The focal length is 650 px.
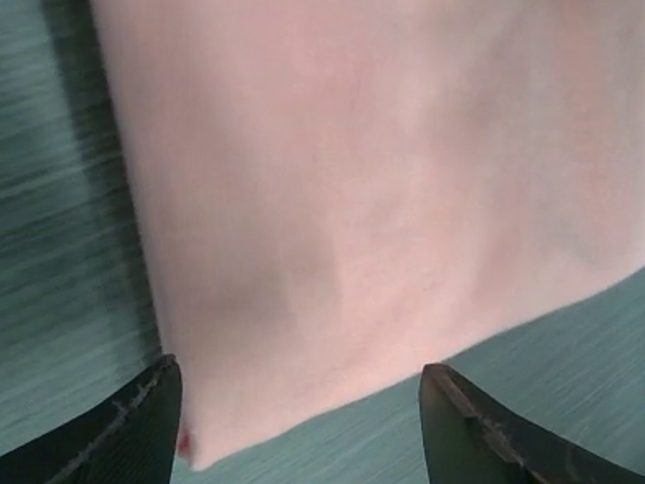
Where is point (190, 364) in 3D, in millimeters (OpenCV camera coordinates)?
(-33, 31, 161)

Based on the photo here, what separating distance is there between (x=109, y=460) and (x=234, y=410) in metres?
0.082

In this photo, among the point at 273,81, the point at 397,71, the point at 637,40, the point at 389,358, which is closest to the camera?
the point at 273,81

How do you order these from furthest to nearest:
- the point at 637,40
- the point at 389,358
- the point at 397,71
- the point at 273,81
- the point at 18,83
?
1. the point at 637,40
2. the point at 389,358
3. the point at 397,71
4. the point at 273,81
5. the point at 18,83

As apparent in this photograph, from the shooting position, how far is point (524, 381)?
0.291 meters

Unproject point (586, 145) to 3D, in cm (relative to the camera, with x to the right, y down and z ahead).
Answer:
(9.3, -3.4, 22.9)

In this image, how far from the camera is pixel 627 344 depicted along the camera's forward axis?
341 millimetres

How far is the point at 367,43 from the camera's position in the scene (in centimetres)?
16.8

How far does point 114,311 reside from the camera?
16.3cm

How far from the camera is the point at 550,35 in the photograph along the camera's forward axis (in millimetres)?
208

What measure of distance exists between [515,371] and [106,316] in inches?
7.49

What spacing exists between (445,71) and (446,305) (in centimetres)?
7.1

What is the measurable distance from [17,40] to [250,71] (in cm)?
4.9

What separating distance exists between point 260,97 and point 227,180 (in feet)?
0.068

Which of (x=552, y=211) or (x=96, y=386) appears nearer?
(x=96, y=386)

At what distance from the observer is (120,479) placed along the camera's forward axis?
9.6 cm

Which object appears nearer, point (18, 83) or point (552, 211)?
point (18, 83)

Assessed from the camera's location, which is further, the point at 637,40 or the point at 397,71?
the point at 637,40

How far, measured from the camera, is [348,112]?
17.0 centimetres

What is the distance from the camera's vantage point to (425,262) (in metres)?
0.196

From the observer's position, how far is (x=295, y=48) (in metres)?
0.157

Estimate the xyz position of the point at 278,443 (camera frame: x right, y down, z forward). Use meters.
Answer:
(-0.015, 0.068, 0.212)

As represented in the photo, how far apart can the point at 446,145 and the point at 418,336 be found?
0.059 metres
